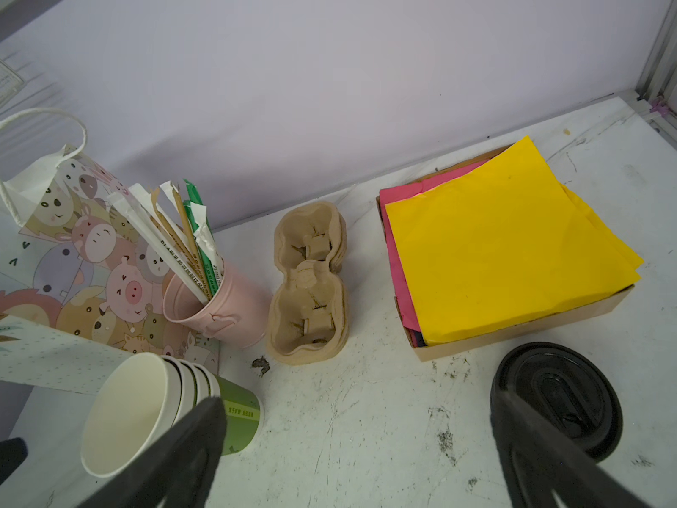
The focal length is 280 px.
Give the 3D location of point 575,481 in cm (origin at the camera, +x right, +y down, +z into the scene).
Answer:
(5.0, 4.5, 5.9)

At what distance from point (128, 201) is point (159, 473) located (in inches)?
14.22

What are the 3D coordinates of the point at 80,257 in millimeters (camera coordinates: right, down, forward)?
(-256, 3, 301)

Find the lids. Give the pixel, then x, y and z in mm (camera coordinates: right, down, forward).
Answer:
[556, 400], at (180, 113, 228)

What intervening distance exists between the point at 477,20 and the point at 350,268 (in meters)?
0.349

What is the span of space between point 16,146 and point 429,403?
0.715 meters

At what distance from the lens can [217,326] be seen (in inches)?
14.76

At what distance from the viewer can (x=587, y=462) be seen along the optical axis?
62 millimetres

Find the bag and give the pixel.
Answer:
[64, 263]

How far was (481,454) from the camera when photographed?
0.271 m

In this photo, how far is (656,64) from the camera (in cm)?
37.3

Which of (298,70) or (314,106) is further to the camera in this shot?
(314,106)

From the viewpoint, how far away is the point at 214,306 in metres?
0.355

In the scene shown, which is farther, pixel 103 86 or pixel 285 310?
pixel 103 86

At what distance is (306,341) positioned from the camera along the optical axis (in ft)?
1.247

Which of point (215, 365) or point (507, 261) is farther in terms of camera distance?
point (215, 365)

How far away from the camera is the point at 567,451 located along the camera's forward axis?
0.212 ft

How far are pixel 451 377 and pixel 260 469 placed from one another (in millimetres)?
243

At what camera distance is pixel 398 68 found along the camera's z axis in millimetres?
391
